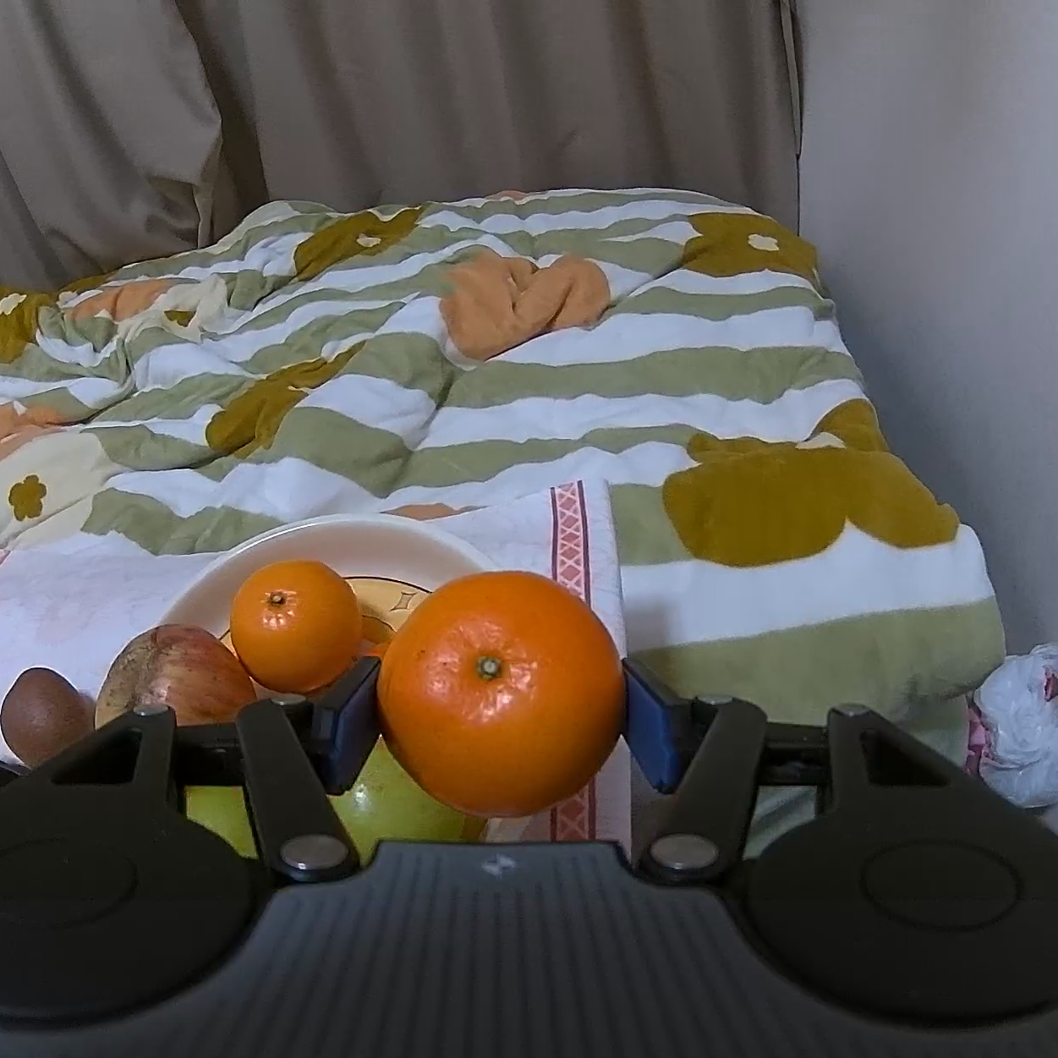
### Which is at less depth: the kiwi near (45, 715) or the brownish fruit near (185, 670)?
brownish fruit

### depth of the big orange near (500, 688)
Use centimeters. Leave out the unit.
11.4

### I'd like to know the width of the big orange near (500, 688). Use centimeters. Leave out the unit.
4.9

